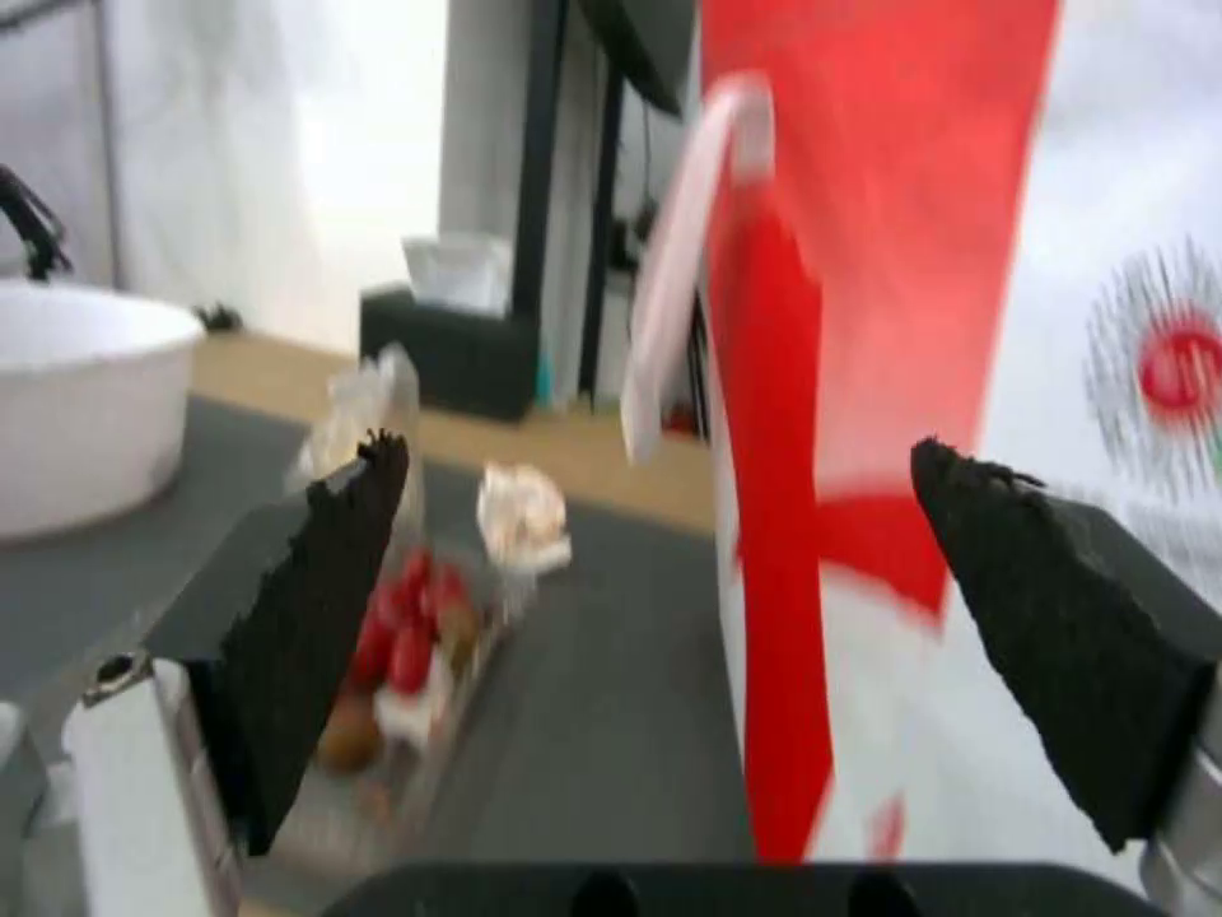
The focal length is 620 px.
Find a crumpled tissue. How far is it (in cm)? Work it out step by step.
Location: (526, 508)
Opposite edges: (478, 529), (566, 516)
Span in the image = sqrt((566 - 478)^2 + (529 - 516)^2) = 89 px
True span: about 6.8 cm
Depth = focal length * true span / span in the image = 620 * 6.8 / 89 = 47.4 cm
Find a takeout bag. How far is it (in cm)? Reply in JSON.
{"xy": [891, 381], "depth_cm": 18.3}
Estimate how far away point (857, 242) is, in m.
0.191
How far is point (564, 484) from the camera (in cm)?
62.9
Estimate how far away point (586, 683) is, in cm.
37.8
